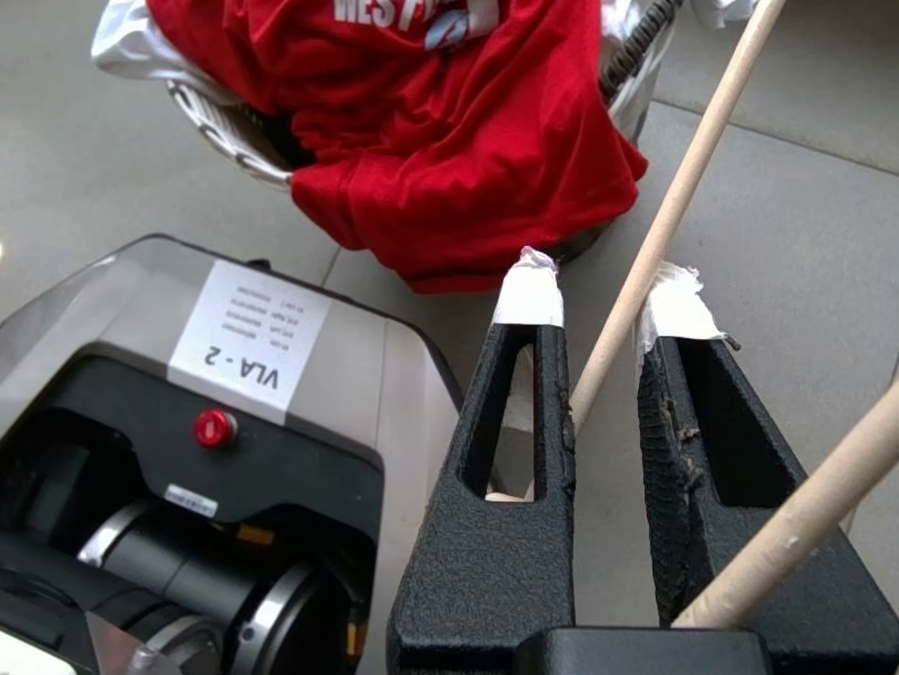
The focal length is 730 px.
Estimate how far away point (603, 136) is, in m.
0.401
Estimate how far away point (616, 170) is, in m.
0.413
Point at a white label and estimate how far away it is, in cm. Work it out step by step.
Position in the image: (253, 320)
Opposite edges: (229, 389), (270, 277)
Apparent size = sqrt((270 - 229)^2 + (389 - 277)^2) = 119 px
Physical size ≈ 8.6 cm
Depth = focal length * physical size / apparent size = 730 * 8.6 / 119 = 52.8 cm
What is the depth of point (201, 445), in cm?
51.3
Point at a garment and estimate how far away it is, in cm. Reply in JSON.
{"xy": [392, 22], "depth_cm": 42.4}
